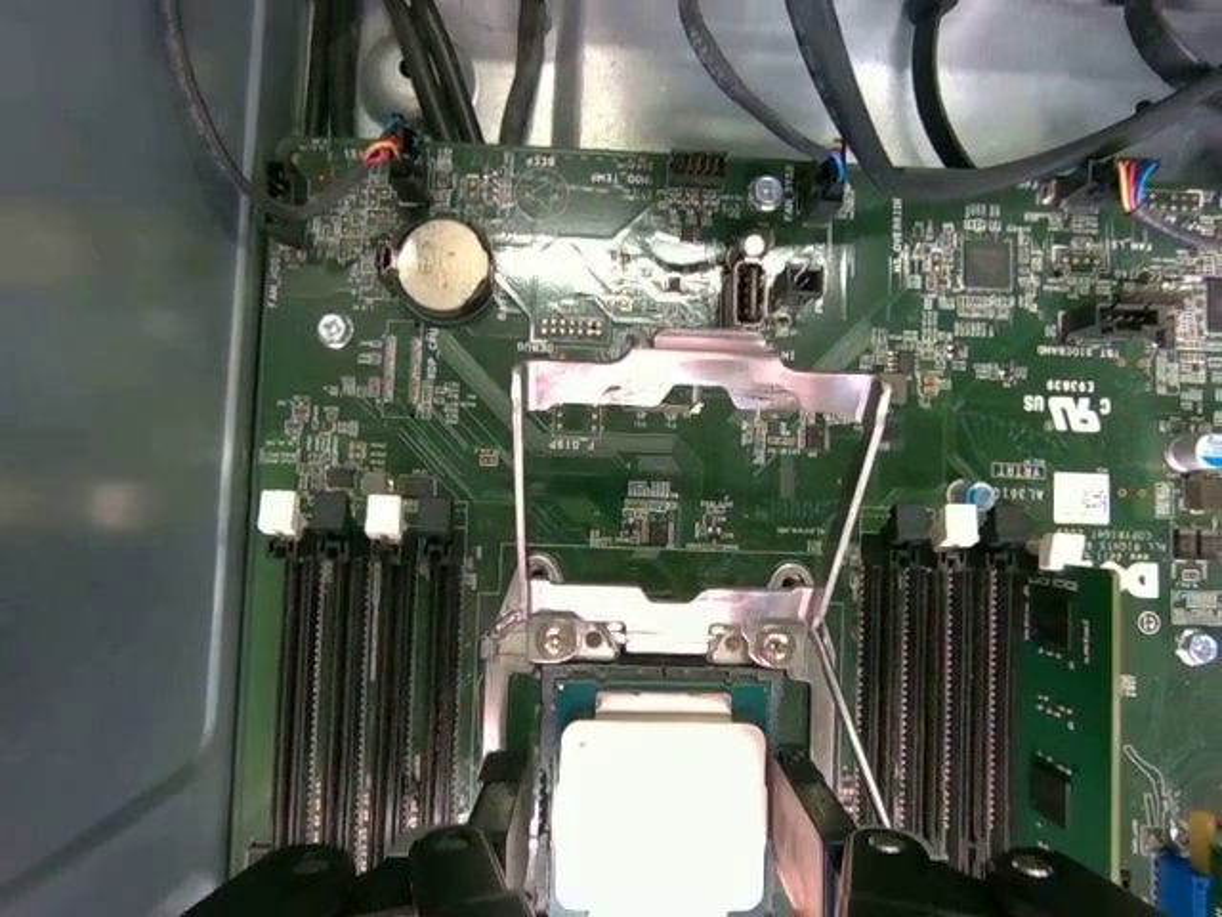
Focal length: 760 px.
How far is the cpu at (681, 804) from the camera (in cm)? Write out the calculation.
Actual size ~ 4.3 cm
Edges: (550, 804), (768, 804)
Apparent size = 768 - 550 = 218 px
Distance from the camera = focal length * actual size / apparent size = 760 * 4.3 / 218 = 15.0 cm
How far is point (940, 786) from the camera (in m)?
0.162
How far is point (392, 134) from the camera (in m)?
0.150
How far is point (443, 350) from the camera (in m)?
0.167
